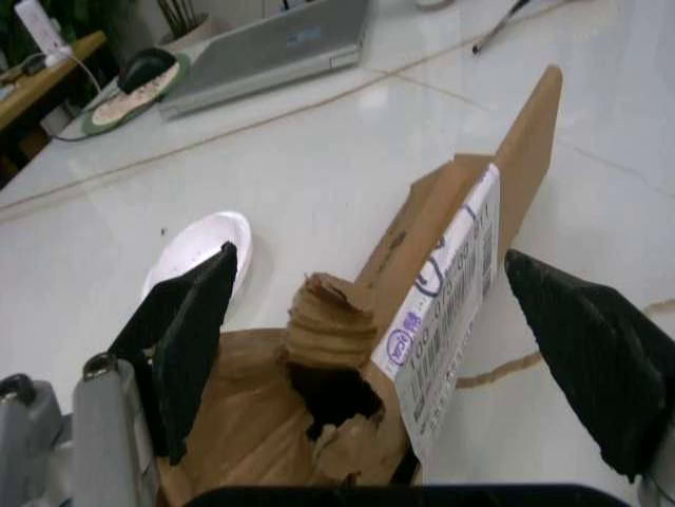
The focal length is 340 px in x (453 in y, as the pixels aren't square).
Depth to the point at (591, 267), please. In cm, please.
18.8 cm
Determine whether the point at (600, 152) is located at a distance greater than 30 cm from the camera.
no
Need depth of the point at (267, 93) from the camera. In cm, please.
44.7 cm
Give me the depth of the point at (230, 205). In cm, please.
33.1 cm
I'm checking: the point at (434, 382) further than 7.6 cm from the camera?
yes
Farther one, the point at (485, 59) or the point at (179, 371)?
the point at (485, 59)
